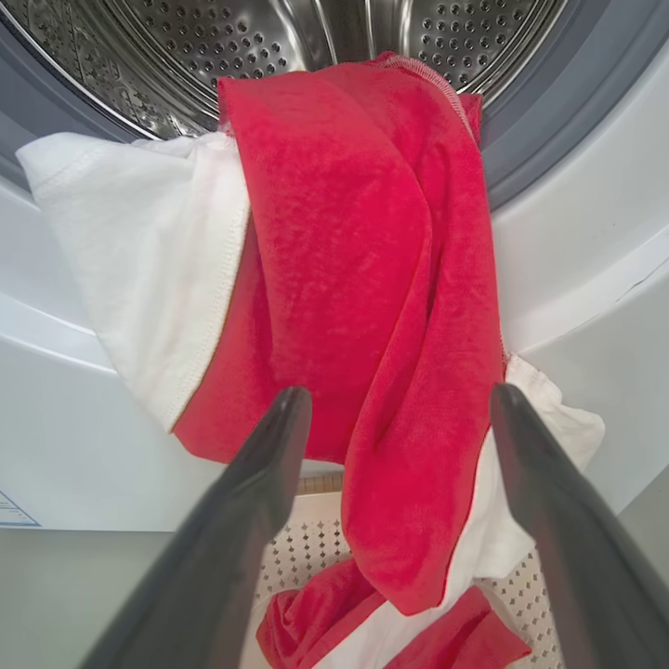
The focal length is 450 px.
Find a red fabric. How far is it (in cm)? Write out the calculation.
Location: (363, 305)
Opposite edges: (228, 313), (501, 349)
Size in pixels = sqrt((501 - 228)^2 + (349 - 313)^2) = 275 px
Physical size ≈ 12.0 cm
Distance = focal length * physical size / size in pixels = 450 * 12.0 / 275 = 19.6 cm
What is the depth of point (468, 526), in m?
0.23
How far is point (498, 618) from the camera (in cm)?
35.6
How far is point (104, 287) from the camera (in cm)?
18.8
